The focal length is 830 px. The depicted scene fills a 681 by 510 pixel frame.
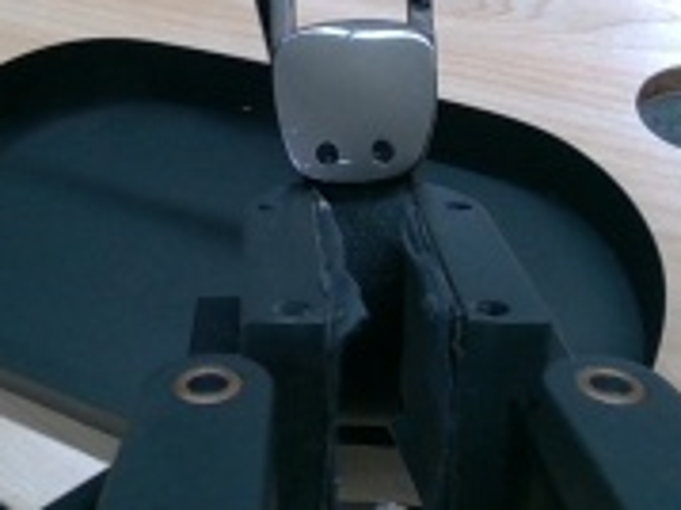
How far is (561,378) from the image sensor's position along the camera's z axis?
0.075m

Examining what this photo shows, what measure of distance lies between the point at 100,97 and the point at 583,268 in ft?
0.725

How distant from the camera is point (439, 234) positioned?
0.096 metres

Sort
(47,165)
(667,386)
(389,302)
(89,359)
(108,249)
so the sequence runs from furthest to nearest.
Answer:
(47,165), (108,249), (89,359), (389,302), (667,386)

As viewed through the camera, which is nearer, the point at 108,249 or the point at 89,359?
the point at 89,359

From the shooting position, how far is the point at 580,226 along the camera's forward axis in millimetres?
305

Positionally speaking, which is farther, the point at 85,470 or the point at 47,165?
the point at 47,165

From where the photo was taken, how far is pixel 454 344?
80 mm

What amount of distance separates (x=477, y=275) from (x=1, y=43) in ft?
1.287

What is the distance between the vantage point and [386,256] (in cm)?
10.4

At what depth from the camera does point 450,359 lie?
80 mm

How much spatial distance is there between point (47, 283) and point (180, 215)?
5.8 cm

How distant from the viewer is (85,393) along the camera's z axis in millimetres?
288

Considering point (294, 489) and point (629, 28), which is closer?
point (294, 489)

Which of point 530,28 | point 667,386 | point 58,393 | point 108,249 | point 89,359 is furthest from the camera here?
point 530,28

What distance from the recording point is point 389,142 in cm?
11.7

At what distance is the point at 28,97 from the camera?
0.363m

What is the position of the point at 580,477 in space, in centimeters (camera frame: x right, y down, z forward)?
(1.8, 1.7, 6.6)

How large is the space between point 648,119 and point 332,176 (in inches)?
10.70

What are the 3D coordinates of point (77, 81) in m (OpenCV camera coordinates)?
(-0.119, -0.079, 0.365)

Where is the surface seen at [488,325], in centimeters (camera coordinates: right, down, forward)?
(1.4, 0.6, 7.9)

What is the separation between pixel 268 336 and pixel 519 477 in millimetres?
28

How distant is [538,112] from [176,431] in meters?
0.306
